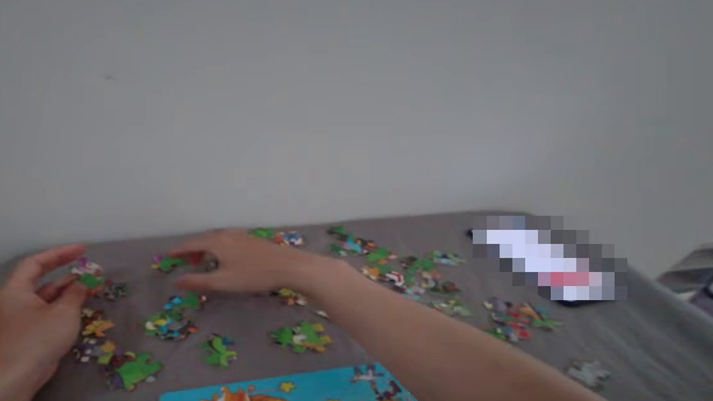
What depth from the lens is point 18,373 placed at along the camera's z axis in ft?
0.64

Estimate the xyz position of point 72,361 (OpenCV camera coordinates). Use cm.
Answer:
(-21.9, 16.7, 25.7)

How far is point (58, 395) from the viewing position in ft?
0.75

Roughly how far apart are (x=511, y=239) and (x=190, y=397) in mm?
432

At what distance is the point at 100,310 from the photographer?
30.9 centimetres

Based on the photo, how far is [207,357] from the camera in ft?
0.97

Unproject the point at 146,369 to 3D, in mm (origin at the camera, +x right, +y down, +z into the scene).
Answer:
(-160, 176, 271)

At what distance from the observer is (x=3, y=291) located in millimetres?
231

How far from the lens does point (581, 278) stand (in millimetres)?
510

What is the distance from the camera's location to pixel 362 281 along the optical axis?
0.907ft

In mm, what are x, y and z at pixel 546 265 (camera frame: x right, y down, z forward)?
(204, 101, 522)

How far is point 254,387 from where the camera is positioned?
28.2cm

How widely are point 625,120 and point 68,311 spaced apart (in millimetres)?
1018

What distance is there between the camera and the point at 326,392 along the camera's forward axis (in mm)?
295

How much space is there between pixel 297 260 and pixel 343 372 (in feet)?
0.44
